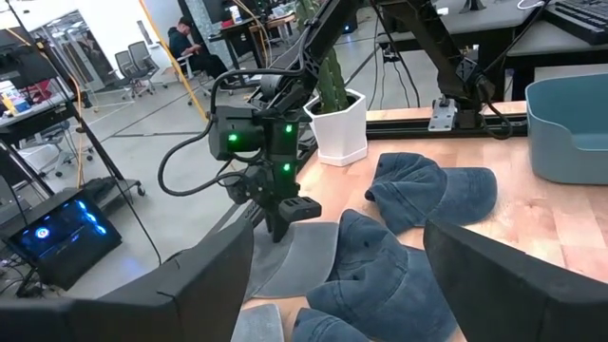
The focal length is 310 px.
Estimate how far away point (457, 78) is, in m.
0.617
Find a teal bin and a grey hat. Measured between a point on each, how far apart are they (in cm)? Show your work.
Teal bin: pixel (568, 99), depth ≈ 56.8 cm
Grey hat: pixel (419, 191), depth ≈ 51.4 cm
Offset in the image plane ≈ 34.5 cm
Depth offset = 56.8 - 51.4 = 5.4 cm
Distance = √(offset in the image plane² + depth offset²) = √(34.5² + 5.4²) = 34.9 cm
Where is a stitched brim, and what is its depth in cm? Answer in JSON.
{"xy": [292, 264], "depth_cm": 46.6}
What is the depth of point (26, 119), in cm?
225.6
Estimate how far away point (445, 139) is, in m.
0.716
